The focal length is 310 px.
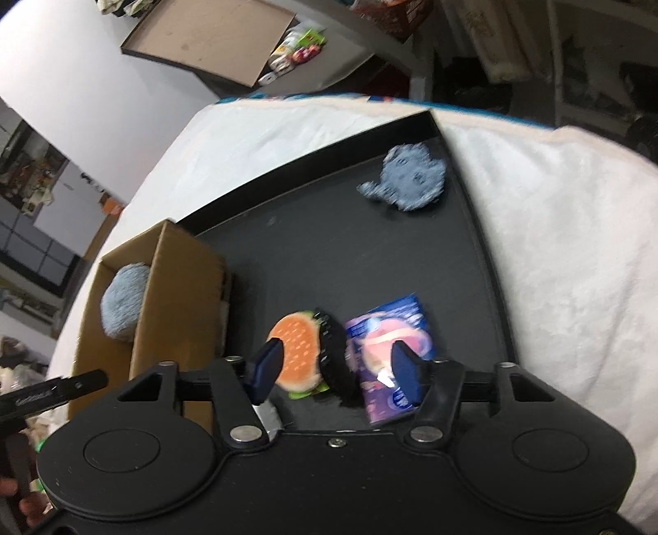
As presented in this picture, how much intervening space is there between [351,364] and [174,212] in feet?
1.475

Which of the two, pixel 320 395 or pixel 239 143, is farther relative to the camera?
pixel 239 143

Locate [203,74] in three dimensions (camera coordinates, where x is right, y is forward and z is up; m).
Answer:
(-0.344, 0.615, 0.507)

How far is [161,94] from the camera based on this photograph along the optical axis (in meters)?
1.270

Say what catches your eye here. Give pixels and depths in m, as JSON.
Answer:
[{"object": "purple packet", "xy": [391, 329], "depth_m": 0.184}]

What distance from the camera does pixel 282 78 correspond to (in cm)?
63.6

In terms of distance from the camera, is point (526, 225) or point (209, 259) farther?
point (209, 259)

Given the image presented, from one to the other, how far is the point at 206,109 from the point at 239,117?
10.60 inches

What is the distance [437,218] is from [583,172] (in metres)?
0.129

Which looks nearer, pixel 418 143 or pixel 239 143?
pixel 418 143

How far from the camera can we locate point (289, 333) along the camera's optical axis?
0.692 ft

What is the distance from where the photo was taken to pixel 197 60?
0.595m

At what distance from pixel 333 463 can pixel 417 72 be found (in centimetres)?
72.9

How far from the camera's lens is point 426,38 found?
1.762 ft

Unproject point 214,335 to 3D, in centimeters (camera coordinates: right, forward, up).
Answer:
(-10.9, 25.2, -5.7)

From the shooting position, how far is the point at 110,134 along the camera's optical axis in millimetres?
1172

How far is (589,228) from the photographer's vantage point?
0.155 meters

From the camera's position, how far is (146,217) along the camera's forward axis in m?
0.556
